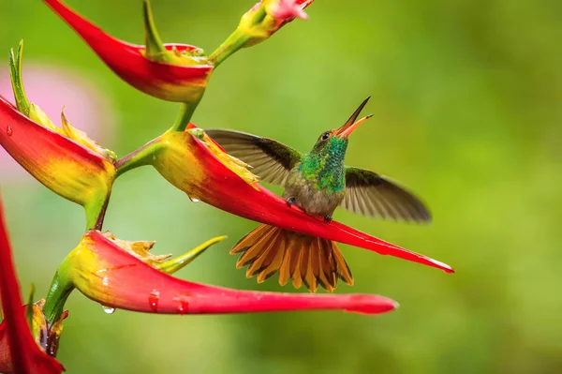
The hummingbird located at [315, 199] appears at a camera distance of 0.530 m.
